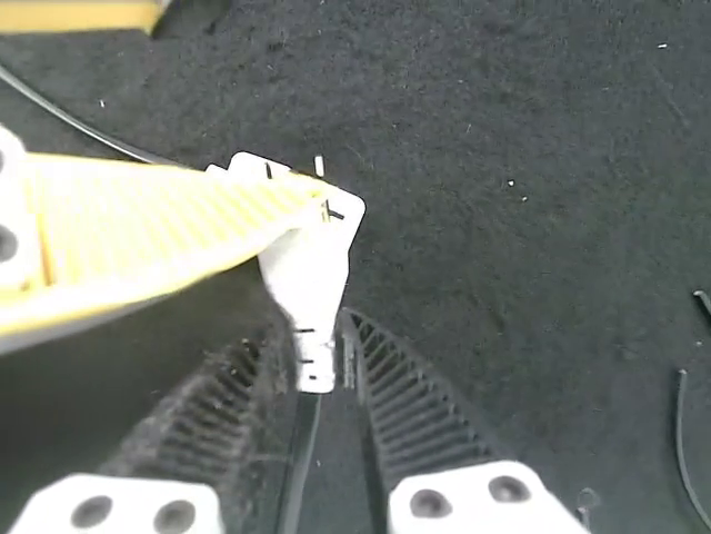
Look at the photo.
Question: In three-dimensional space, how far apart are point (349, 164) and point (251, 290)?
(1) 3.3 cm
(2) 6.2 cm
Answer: 2

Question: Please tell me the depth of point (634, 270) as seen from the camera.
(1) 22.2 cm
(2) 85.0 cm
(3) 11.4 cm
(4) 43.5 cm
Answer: 1

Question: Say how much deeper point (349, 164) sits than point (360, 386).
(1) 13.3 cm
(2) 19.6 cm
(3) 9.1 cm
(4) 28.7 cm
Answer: 3

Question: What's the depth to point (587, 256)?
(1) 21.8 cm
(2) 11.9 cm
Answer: 1

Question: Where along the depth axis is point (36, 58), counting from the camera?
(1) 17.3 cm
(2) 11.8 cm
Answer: 1

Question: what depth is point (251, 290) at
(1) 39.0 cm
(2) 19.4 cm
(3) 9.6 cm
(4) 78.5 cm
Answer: 2

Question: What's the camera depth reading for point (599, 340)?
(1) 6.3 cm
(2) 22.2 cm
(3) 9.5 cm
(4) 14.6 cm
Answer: 2

